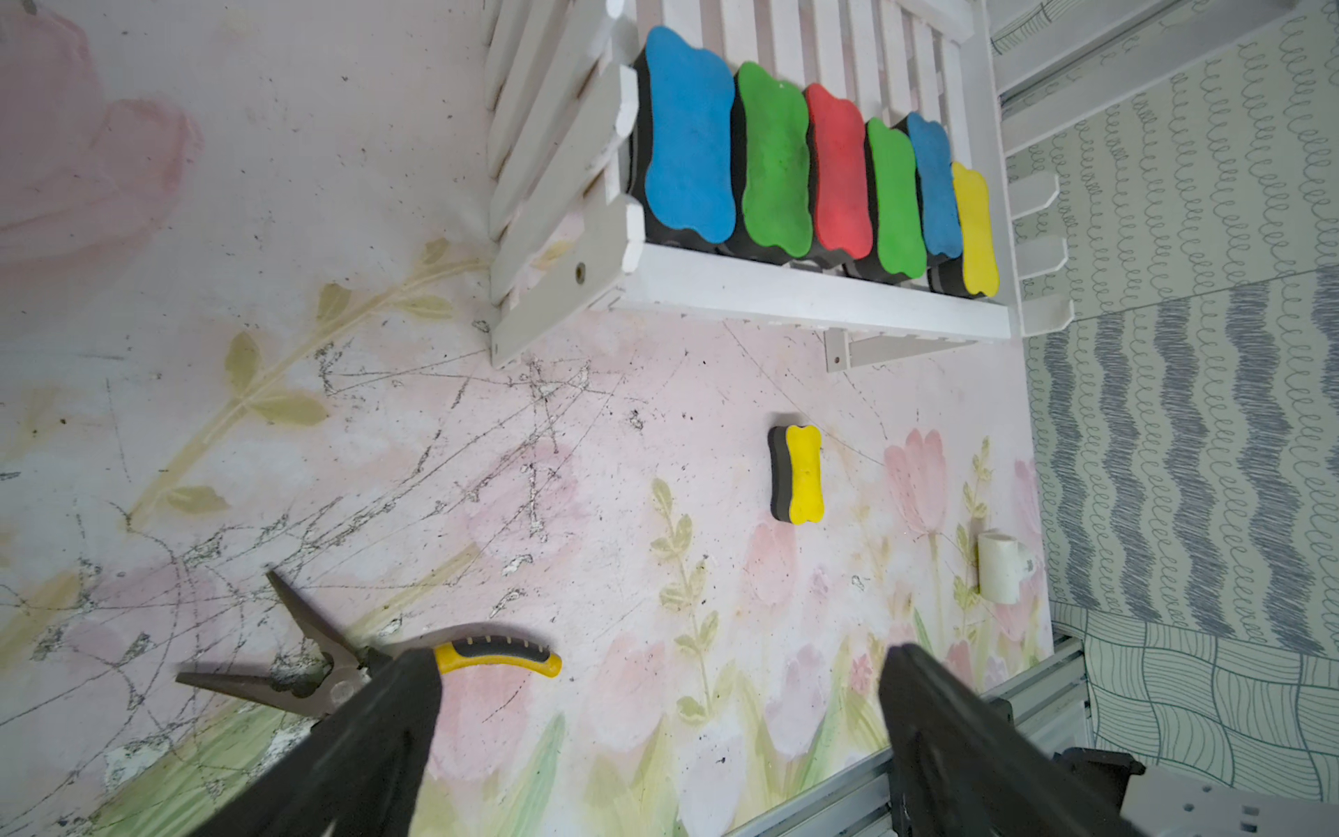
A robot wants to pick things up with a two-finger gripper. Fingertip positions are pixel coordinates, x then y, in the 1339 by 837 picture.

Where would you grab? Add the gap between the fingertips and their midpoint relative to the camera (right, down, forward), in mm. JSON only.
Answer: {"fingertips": [[494, 680], [513, 612]], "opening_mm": 33, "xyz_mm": [-86, 123, 258]}

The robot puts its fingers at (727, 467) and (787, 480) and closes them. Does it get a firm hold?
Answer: No

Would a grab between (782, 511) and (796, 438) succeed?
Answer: No

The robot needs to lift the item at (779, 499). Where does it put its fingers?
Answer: [[777, 417], [785, 531]]

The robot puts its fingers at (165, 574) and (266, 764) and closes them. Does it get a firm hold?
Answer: No

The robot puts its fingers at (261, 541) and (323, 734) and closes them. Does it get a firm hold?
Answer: Yes

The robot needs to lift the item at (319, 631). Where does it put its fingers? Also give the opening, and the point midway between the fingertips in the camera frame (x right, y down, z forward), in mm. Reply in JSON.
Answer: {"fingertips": [[251, 725], [343, 607]], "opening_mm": 52, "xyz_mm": [-165, 110, 215]}

